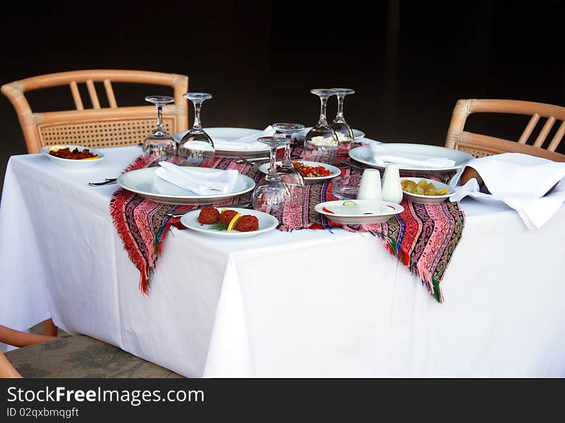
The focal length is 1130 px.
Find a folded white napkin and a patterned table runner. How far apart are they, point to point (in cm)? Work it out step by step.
Folded white napkin: at (408, 158), depth ≈ 267.6 cm
Patterned table runner: at (397, 234), depth ≈ 213.4 cm
Gap across the image ≈ 18.8 cm
Depth gap = 267.6 − 213.4 = 54.2 cm
Straight-line distance = √(gap across the image² + depth gap²) = √(18.8² + 54.2²) = 57.4 cm
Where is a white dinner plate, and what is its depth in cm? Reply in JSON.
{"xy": [173, 191], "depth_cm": 235.1}
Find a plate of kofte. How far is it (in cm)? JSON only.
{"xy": [229, 221], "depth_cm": 209.5}
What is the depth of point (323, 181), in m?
2.530
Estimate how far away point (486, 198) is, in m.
2.337
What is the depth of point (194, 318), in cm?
211.6
